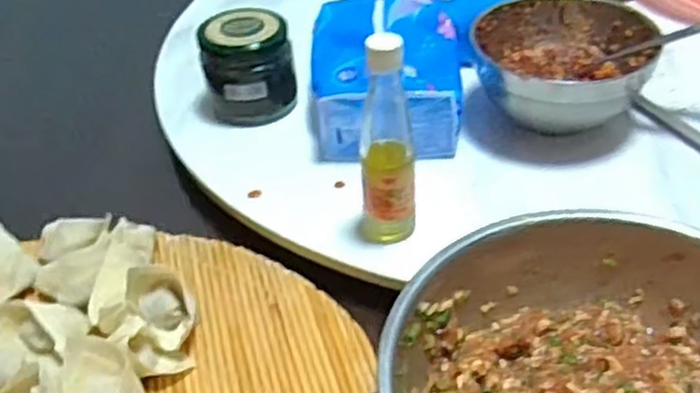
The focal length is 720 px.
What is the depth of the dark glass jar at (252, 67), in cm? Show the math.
Edges: (246, 8), (246, 126)
Physical span ~ 9.5 cm
Apparent span = 126 - 8 = 118 px
Distance from the camera = focal length * physical span / apparent span = 720 * 9.5 / 118 = 58.0 cm
